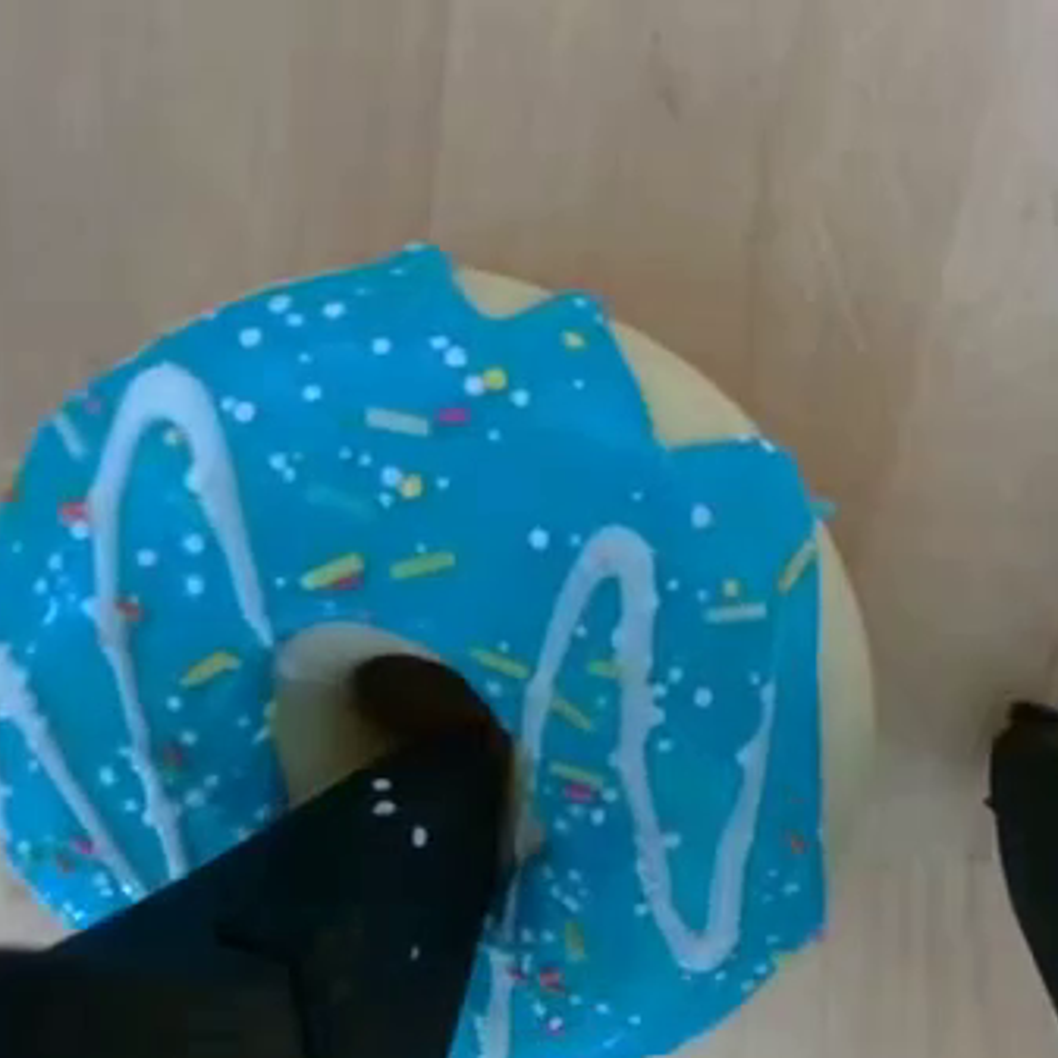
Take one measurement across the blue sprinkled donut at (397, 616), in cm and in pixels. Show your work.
Real span ≈ 7.1 cm
Edges: (17, 472), (830, 838)
Span in pixels = √((830 − 17)² + (838 − 472)²) = 892 px
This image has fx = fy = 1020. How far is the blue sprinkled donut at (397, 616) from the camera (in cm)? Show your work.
Depth = focal length × real span / span in pixels = 1020 × 7.1 / 892 = 8.1 cm
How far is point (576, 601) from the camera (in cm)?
7.6
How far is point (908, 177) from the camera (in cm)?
8.2
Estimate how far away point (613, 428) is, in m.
0.073
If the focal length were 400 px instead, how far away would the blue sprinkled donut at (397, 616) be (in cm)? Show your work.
Depth = focal length × real span / span in pixels = 400 × 7.1 / 892 = 3.2 cm
